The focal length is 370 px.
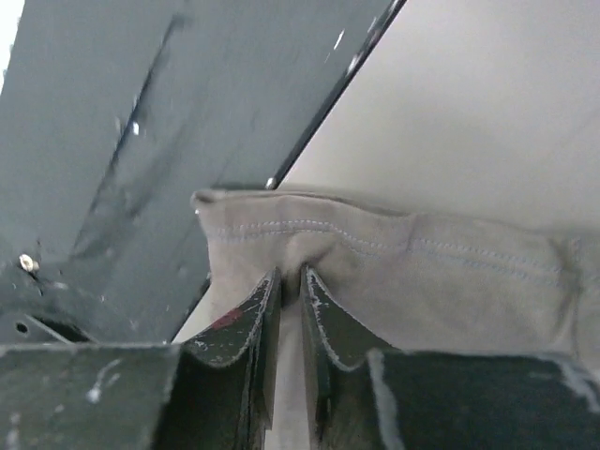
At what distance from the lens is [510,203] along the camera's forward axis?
13.3cm

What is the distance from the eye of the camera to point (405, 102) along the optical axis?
0.421ft

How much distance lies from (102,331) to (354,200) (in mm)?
145

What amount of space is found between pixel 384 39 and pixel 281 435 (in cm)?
19.2

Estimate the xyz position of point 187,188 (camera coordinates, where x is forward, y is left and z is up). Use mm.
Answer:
(152, 47, 16)

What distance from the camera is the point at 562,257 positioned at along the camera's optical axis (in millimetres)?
140

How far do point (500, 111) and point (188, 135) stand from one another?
0.114m

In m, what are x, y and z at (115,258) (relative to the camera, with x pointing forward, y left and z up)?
(0.170, 0.085, -0.014)

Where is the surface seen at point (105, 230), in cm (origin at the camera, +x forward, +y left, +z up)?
(16.5, 8.8, -0.1)

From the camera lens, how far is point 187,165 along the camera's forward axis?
0.487ft

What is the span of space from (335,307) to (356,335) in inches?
0.71

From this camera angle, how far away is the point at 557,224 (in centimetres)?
13.2

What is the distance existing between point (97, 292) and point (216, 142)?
99 mm

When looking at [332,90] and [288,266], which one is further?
[288,266]

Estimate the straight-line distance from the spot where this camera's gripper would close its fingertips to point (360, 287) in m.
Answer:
0.030

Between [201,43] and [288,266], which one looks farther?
[288,266]

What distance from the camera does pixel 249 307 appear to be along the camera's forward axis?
0.101 m

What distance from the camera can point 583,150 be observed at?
12.3 centimetres

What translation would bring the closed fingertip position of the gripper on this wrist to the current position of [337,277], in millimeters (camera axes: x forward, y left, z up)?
(6, -20, -1)

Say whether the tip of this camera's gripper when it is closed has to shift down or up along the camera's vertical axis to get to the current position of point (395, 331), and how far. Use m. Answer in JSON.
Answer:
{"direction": "down", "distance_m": 0.025}

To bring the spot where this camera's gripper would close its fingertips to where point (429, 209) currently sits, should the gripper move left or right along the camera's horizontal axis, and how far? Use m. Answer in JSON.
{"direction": "right", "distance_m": 0.053}

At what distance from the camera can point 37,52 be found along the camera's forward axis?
142 millimetres

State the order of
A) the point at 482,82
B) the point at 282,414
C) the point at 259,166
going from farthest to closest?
the point at 282,414 > the point at 259,166 > the point at 482,82

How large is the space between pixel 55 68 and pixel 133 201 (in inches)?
2.30

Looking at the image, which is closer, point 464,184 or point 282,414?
point 464,184

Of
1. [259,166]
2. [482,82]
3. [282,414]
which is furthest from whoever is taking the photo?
[282,414]

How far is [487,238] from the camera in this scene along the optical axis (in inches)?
5.50
